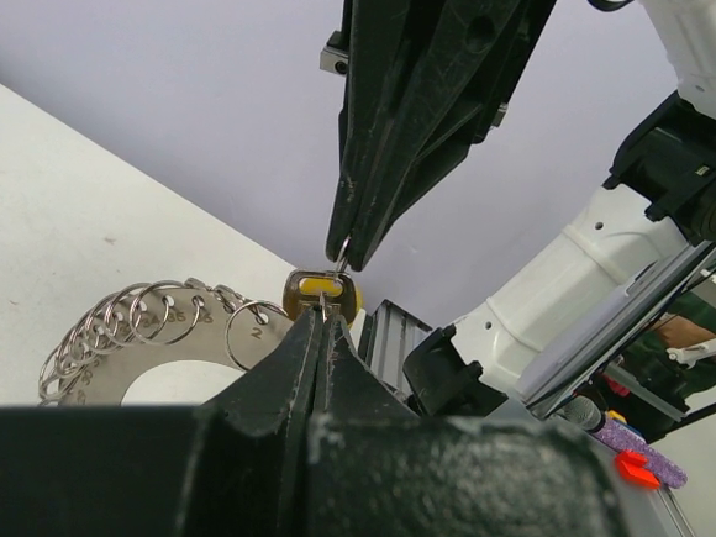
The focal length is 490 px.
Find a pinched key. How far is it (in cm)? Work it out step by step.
Location: (309, 287)
Endpoints: (284, 292), (361, 299)
Span in pixels = √((361 − 284)² + (299 − 292)²) = 77 px
Actual span ≈ 2.5 cm
Depth = focal length × actual span / span in pixels = 490 × 2.5 / 77 = 15.9 cm
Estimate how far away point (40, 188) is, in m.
0.542
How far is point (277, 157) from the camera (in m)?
0.714
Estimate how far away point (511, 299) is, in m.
0.417
